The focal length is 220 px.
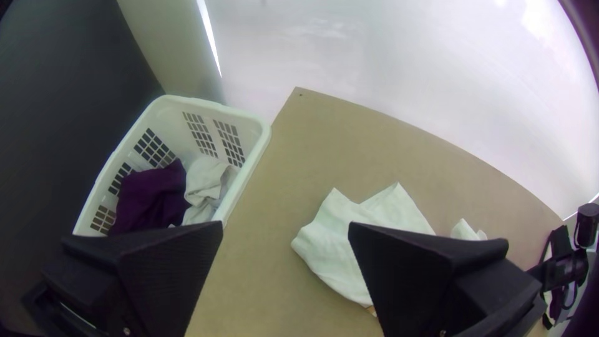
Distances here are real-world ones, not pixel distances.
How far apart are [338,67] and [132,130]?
0.610m

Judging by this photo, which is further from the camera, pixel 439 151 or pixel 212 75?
pixel 212 75

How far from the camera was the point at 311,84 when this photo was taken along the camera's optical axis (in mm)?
628

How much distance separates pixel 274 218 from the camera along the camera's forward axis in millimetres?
363

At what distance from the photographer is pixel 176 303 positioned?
61mm

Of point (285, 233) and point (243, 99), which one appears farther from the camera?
point (243, 99)

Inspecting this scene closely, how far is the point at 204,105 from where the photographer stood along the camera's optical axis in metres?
0.498

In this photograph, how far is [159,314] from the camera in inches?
2.01

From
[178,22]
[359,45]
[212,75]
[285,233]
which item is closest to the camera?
[285,233]

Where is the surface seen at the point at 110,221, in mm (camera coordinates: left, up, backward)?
(513, -144, -471)

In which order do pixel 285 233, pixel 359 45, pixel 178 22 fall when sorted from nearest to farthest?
pixel 285 233 < pixel 359 45 < pixel 178 22

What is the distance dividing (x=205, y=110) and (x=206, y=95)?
21.30 inches

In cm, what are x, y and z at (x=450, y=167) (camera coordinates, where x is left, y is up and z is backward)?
(-37.5, 1.1, -38.2)

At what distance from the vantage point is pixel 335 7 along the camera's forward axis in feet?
1.254

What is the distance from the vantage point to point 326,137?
434 mm

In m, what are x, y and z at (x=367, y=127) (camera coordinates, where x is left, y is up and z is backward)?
(-0.182, 0.099, -0.442)

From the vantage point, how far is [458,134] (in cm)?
47.9

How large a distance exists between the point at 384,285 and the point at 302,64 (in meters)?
0.622

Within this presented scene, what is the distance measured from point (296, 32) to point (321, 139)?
12.43 inches

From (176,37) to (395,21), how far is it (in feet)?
2.673

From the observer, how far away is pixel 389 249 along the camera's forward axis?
71 mm

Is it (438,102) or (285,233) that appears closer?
(285,233)

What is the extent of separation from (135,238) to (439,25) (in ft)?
1.851
